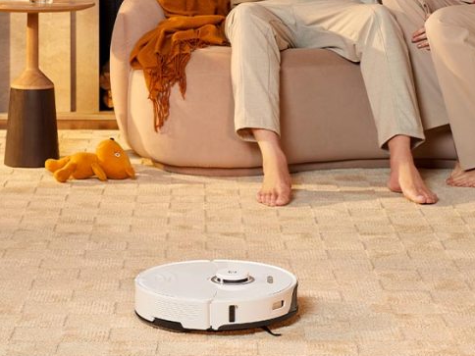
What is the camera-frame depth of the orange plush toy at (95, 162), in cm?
390.4
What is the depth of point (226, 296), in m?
2.404
